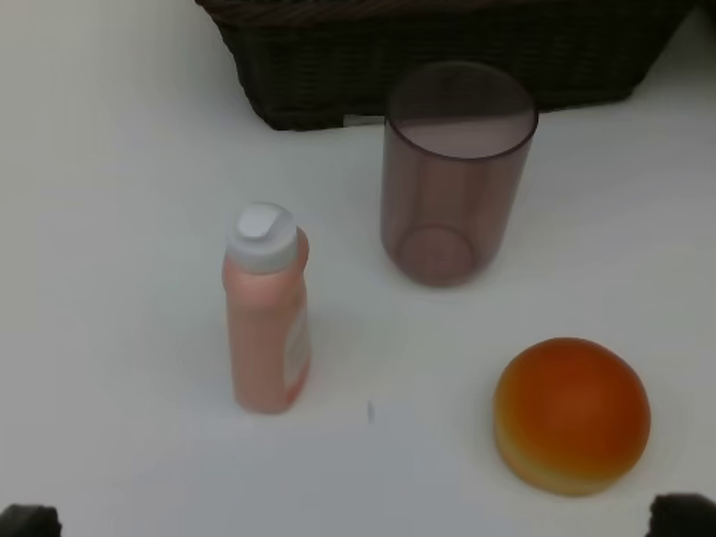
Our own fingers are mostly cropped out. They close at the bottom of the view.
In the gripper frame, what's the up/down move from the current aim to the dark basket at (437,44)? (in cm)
2.0 up
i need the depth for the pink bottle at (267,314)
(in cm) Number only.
35.2
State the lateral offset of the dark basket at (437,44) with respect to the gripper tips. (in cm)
5.9 right
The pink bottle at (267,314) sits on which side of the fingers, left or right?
left
